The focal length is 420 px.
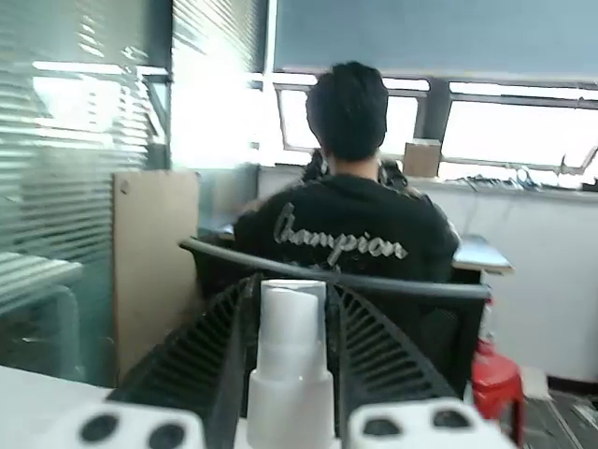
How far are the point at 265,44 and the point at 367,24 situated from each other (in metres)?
0.516

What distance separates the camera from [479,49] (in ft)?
6.529

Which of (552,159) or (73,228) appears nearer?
(73,228)

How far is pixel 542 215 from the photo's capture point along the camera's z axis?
2.091 meters

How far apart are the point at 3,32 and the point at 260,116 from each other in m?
1.334

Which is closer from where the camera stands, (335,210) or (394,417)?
(394,417)

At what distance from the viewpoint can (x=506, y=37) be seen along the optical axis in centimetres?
196.0

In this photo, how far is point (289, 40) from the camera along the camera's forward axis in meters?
2.142

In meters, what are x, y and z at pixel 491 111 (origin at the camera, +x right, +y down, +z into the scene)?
(0.919, -0.559, 2.093)

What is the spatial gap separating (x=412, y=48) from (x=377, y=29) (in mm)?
195

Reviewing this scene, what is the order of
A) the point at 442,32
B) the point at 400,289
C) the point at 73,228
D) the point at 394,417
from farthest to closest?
the point at 442,32
the point at 73,228
the point at 400,289
the point at 394,417

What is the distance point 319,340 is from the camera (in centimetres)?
13.0

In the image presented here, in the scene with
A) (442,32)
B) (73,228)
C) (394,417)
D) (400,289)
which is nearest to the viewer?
(394,417)

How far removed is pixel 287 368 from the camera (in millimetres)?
126

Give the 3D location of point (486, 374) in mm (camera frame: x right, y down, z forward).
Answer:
(646, 536, 1517)

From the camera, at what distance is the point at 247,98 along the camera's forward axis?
2039 mm

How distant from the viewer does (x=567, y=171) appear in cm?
206.4

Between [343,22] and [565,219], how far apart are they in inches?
57.20

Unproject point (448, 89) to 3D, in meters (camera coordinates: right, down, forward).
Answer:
(0.706, -0.674, 2.103)

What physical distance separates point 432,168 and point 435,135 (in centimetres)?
17.1

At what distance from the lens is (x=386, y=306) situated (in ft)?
2.095

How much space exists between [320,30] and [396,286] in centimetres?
181.2

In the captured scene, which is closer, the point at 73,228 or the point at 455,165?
the point at 73,228
